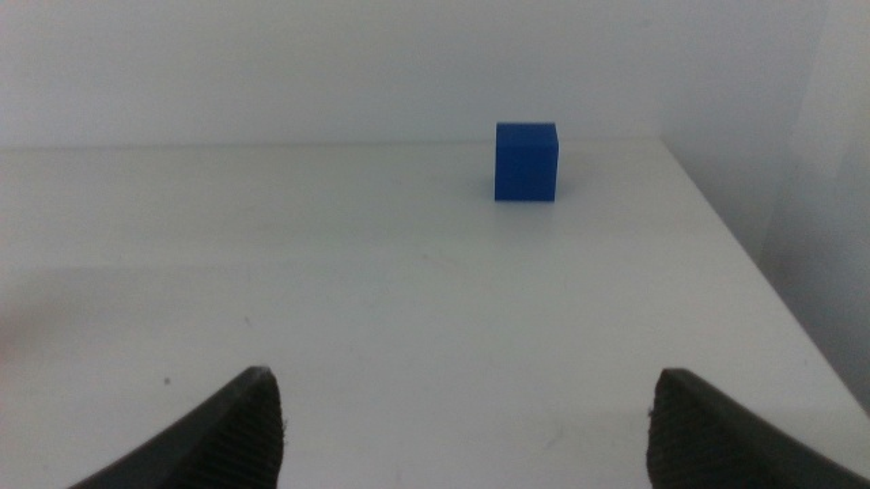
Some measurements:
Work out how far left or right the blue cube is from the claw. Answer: Right by 6.7 cm
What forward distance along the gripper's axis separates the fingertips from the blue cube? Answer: 39.2 cm
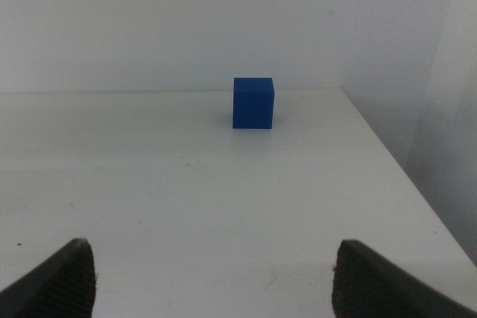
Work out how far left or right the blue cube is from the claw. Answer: Right by 6.6 cm
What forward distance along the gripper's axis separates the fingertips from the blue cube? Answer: 39.1 cm
